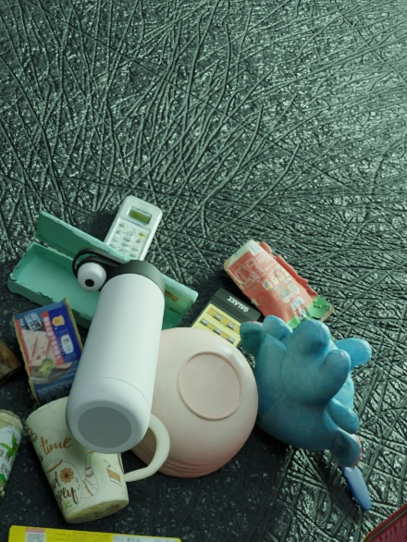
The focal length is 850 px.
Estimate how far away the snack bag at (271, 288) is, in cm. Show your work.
Edge pixels: (246, 241), (325, 320)
Actual size ≈ 13.1 cm
Size in the image = √((325 − 246)² + (320 − 241)²) = 112 px
Distance from the camera = focal length × actual size ÷ size in the image = 850 × 13.1 ÷ 112 = 99.4 cm
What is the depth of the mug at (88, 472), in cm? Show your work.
Edge pixels: (31, 442), (170, 442)
Actual size ≈ 12.5 cm
Size in the image = 170 − 31 = 139 px
Distance from the camera = focal length × actual size ÷ size in the image = 850 × 12.5 ÷ 139 = 76.4 cm
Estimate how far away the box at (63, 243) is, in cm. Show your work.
Edge pixels: (27, 248), (178, 325)
Actual size ≈ 17.8 cm
Size in the image = √((178 − 27)² + (325 − 248)²) = 169 px
Distance from the camera = focal length × actual size ÷ size in the image = 850 × 17.8 ÷ 169 = 89.5 cm
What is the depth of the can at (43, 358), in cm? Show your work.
Edge pixels: (41, 307), (63, 396)
Actual size ≈ 9.0 cm
Size in the image = √((63 − 41)² + (396 − 307)²) = 92 px
Distance from the camera = focal length × actual size ÷ size in the image = 850 × 9.0 ÷ 92 = 83.2 cm
